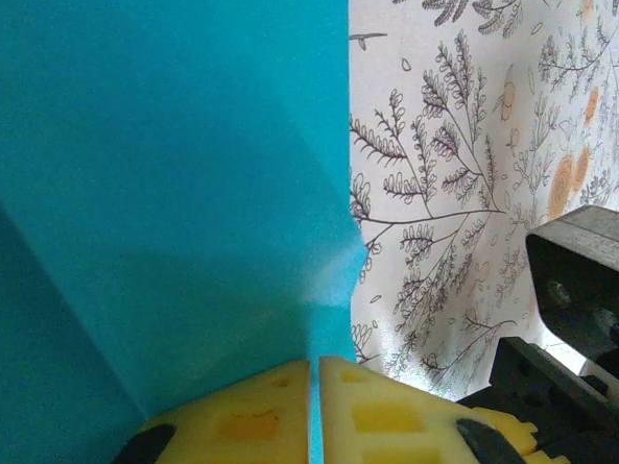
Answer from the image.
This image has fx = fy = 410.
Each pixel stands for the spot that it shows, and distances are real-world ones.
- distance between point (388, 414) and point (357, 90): 6.5 centimetres
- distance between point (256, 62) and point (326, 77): 1.7 centimetres
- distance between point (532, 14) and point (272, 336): 14.8 centimetres
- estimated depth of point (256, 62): 6.4 centimetres
